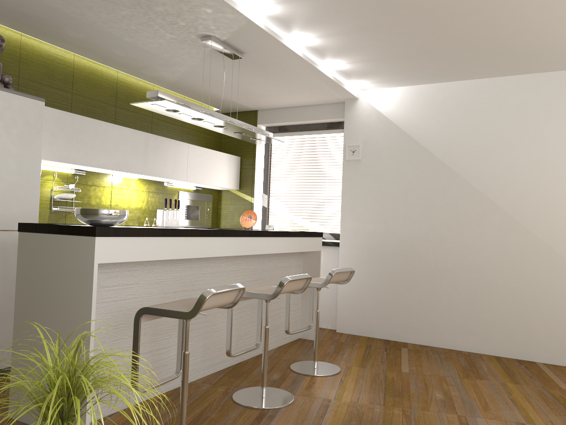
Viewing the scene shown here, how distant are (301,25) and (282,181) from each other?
2.76 m

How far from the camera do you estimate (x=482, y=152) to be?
4.93 m

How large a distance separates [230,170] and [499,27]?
3.53m

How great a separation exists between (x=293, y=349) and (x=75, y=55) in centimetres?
345

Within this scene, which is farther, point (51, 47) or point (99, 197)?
point (99, 197)

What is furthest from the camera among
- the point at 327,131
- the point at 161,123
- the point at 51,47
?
the point at 327,131

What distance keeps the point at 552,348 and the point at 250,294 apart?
3127mm

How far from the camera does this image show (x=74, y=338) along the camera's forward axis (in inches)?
103

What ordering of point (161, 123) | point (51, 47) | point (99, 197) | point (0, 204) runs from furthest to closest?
point (161, 123), point (99, 197), point (51, 47), point (0, 204)

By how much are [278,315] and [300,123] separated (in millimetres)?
2554

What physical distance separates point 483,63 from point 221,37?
95.0 inches

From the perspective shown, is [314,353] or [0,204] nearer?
[0,204]

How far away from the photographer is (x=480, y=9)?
3444mm

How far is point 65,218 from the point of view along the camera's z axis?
4513 millimetres

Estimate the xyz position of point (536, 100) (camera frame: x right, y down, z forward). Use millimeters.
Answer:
(2443, -1071, 4716)

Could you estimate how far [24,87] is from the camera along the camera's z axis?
4.13 metres

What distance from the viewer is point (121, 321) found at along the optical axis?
3.02m

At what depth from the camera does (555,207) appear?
4.60 metres

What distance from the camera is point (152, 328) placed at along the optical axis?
326 cm

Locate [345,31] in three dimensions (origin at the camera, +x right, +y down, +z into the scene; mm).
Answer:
(501, -1446, 3915)

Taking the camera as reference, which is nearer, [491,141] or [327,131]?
[491,141]

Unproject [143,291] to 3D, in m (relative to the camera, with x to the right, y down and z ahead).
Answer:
(-0.90, 0.51, 3.18)

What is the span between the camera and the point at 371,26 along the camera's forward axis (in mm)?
3812
